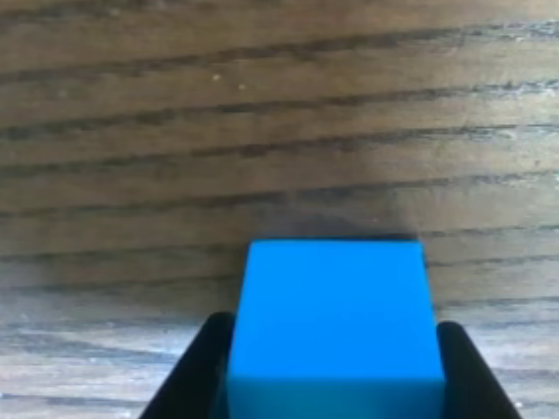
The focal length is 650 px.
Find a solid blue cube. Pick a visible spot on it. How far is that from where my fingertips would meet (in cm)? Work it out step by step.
Where the fingertips would meet: at (333, 358), depth: about 9.9 cm
Solid blue cube: at (336, 370), depth: about 7.4 cm
Ahead = object depth - fingertip depth = 7.4 - 9.9 = -2.5 cm
Right of the fingertips: about 0.0 cm
Down from the fingertips: about -0.6 cm
Distance = sqrt(ahead^2 + right^2 + down^2) = sqrt((-2.5)^2 + 0.0^2 + (-0.6)^2) = 2.6 cm
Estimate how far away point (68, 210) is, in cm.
9.5
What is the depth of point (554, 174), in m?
0.094
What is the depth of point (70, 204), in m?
0.095
